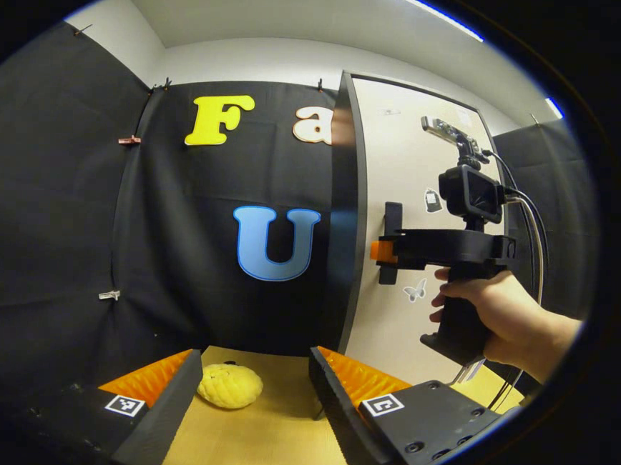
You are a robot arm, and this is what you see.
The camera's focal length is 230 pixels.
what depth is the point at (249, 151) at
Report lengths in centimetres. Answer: It's 90.0 cm away.
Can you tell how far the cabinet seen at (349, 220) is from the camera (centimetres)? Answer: Estimated at 46.9 cm.
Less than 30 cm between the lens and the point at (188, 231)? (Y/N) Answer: N
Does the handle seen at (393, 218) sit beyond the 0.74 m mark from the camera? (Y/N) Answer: N
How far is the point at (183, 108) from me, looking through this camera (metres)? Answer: Approximately 0.831 m.
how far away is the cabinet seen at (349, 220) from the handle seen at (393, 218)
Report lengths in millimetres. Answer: That's roughly 118 mm.
